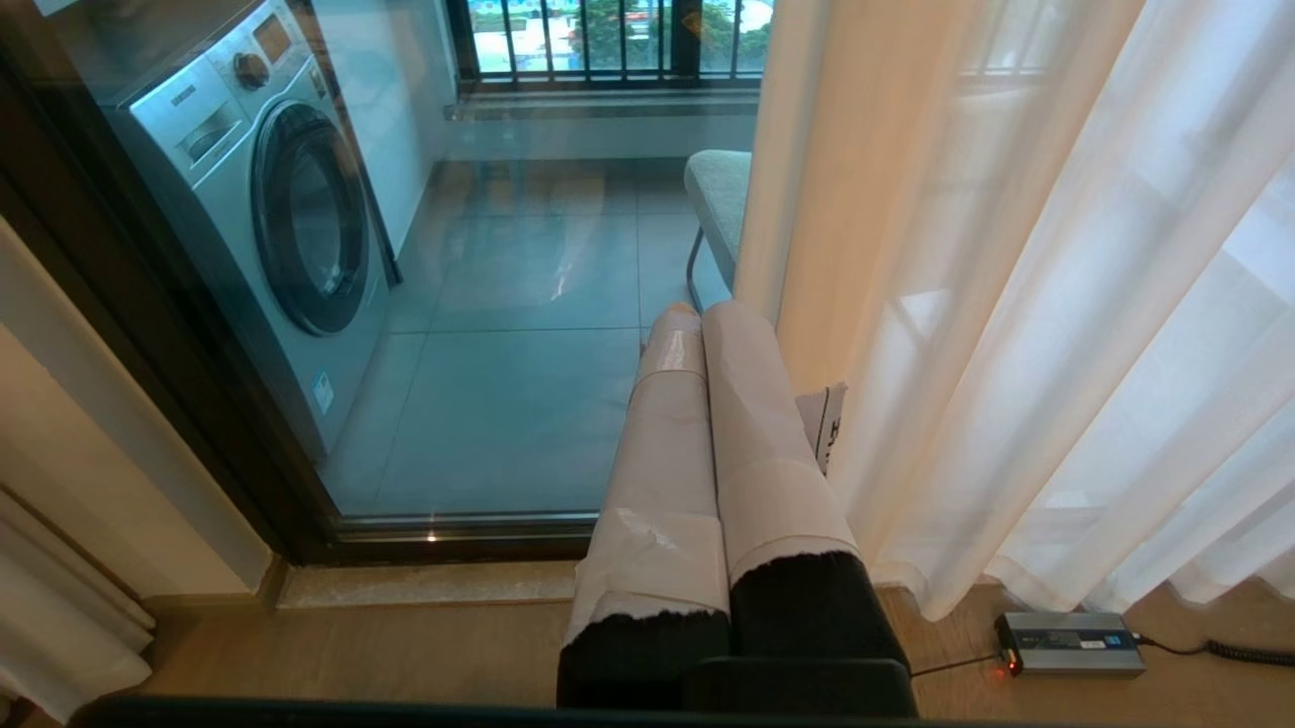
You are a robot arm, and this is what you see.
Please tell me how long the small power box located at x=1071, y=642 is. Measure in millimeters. 240 mm.
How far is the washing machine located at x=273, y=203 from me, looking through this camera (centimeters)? 78.4 cm.
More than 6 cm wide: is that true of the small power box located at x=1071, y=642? Yep.
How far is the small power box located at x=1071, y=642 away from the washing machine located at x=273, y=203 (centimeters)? 146.2 cm.
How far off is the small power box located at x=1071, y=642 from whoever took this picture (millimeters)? 1185 mm.
